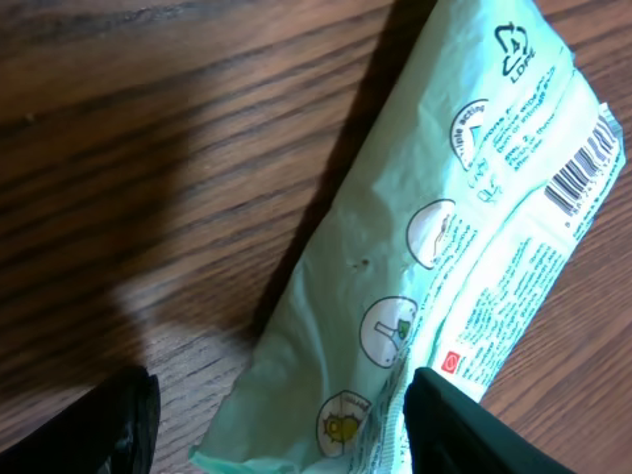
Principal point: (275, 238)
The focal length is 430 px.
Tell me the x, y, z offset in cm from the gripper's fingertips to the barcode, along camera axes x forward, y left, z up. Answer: (1.0, -7.4, 4.7)
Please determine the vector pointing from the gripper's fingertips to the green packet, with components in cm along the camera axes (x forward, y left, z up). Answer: (-0.6, -4.6, 4.9)
